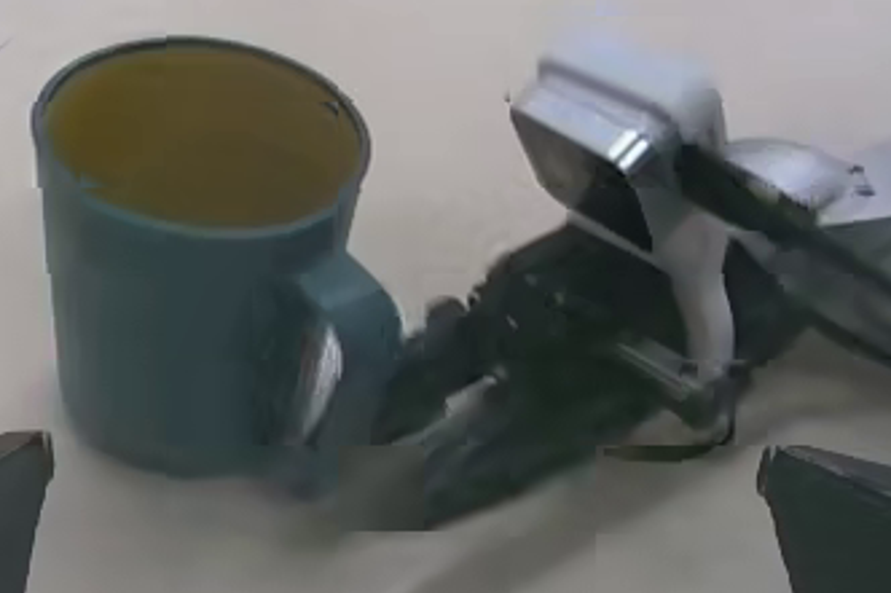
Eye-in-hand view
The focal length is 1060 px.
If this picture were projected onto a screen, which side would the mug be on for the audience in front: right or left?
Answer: left
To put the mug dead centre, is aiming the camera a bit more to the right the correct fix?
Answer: no
